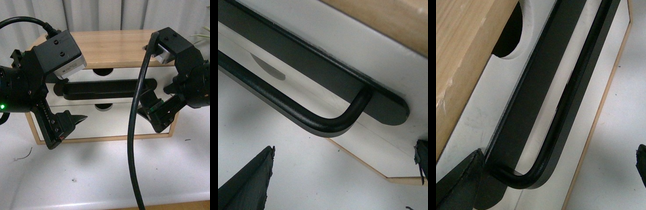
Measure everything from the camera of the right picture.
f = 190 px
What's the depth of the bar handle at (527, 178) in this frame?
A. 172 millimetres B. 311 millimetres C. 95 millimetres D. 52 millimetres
C

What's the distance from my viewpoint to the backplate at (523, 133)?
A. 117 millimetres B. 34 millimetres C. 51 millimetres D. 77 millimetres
A

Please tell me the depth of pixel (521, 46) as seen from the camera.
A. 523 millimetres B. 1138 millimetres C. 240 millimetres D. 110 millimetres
D

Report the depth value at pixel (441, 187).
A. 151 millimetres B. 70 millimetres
B

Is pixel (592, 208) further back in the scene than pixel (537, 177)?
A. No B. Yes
B

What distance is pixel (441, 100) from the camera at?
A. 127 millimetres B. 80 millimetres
B

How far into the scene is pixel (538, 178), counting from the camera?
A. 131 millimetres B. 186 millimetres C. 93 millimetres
C

